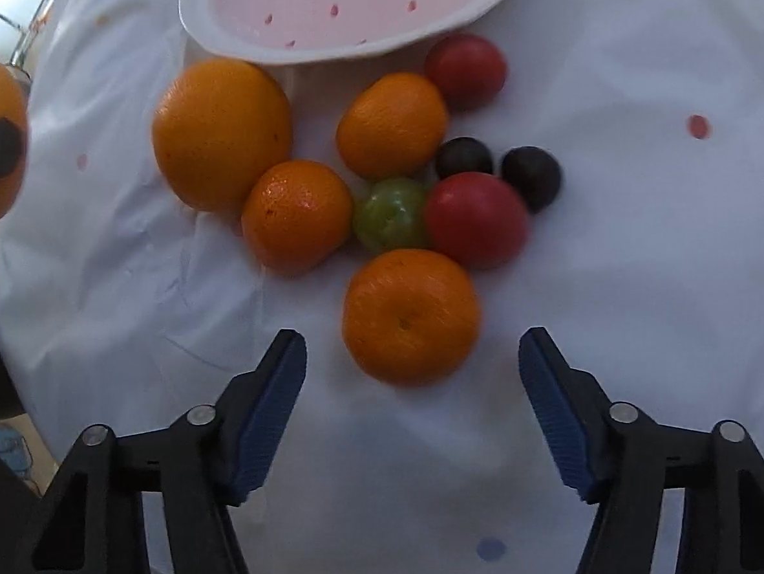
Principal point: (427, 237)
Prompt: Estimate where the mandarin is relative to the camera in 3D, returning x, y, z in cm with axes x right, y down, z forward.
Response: (0.0, 2.3, 10.9)

